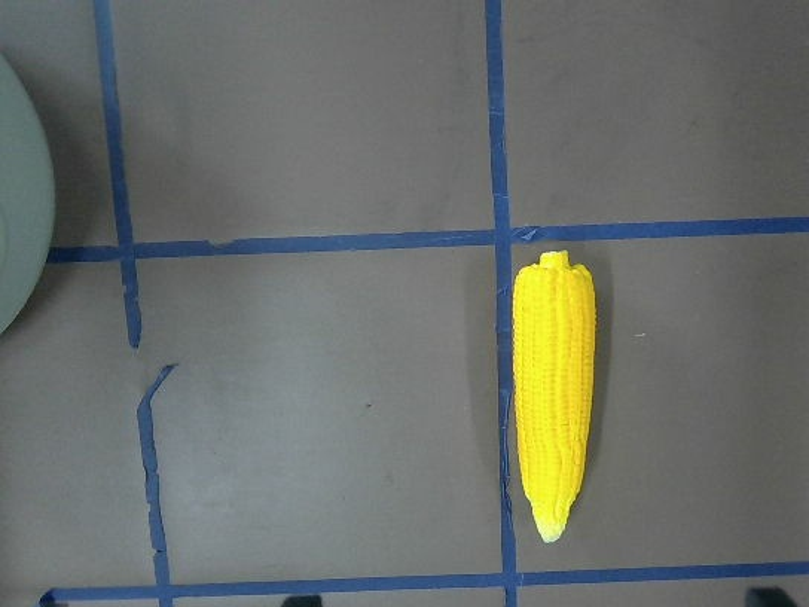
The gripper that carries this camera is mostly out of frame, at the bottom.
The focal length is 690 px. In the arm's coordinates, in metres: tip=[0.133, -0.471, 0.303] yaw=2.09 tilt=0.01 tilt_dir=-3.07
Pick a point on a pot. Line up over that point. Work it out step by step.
Pot: pixel (17, 179)
Where the gripper would land: (495, 397)
Gap right in the picture: about -0.281 m
Gap up in the picture: about 0.146 m
Picture right, in the arm's axes = (cos(yaw), sin(yaw)) = (cos(2.09), sin(2.09)) = (-0.496, 0.868)
Picture up, in the arm's axes = (-sin(yaw), cos(yaw)) = (-0.868, -0.496)
Move = gap right * picture right + gap up * picture up = -0.281 * (-0.496, 0.868) + 0.146 * (-0.868, -0.496) = (0.013, -0.316) m
Target = tip + move = (0.133, -0.471) + (0.013, -0.316) = (0.146, -0.787) m
Distance to move = sqrt(0.013^2 + (-0.316)^2) = 0.316 m
Already lined up (within 0.02 m)? 0.316 >= 0.02, so no
